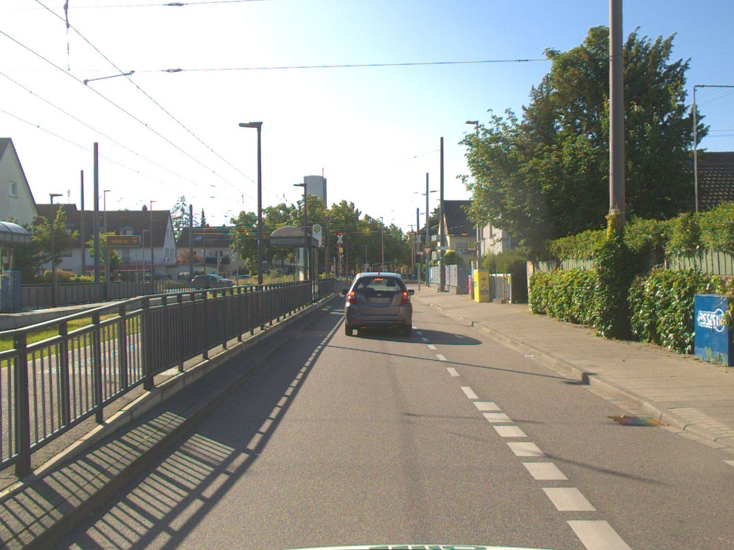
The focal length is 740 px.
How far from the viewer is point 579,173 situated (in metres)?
22.9

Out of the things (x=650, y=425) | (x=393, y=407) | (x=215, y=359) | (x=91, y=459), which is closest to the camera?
(x=91, y=459)

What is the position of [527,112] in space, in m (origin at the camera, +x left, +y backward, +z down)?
(-5.48, -25.03, -5.28)

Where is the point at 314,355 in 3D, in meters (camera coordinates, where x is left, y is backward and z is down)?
(0.98, -13.75, 1.42)

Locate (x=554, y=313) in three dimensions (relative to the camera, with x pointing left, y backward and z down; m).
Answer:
(-5.76, -22.60, 1.14)

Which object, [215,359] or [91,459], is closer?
[91,459]

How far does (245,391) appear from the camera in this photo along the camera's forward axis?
954 centimetres

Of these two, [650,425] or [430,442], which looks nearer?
[430,442]

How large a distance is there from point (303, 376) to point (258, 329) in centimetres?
587

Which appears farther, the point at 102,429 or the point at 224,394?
the point at 224,394

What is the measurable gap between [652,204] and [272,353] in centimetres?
1496

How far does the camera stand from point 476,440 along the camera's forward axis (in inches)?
268

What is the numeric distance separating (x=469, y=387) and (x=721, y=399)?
312 centimetres

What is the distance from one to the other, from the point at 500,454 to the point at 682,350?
7.92 meters

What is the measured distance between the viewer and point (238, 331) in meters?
13.4

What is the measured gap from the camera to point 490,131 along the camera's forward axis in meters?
26.6

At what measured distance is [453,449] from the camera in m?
6.49

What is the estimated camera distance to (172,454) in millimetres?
6176

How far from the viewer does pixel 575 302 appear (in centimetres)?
1939

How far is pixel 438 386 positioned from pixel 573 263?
1185 centimetres

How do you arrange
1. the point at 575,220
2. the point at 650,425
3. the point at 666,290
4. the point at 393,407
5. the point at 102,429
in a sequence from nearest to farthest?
the point at 102,429 < the point at 650,425 < the point at 393,407 < the point at 666,290 < the point at 575,220

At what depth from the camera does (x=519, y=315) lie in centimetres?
2371

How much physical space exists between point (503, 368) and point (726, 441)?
533 cm
